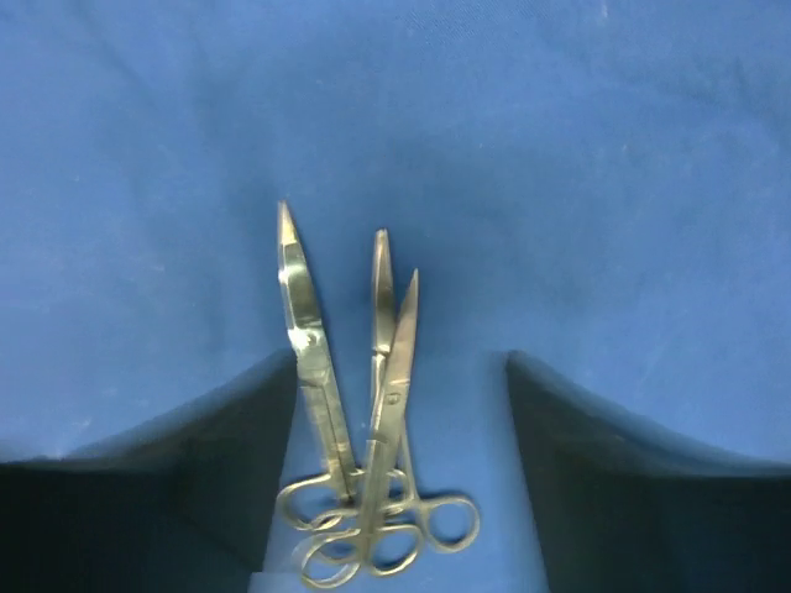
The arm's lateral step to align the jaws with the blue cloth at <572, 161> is 57 mm right.
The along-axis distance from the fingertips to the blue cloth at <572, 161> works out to 58 mm.
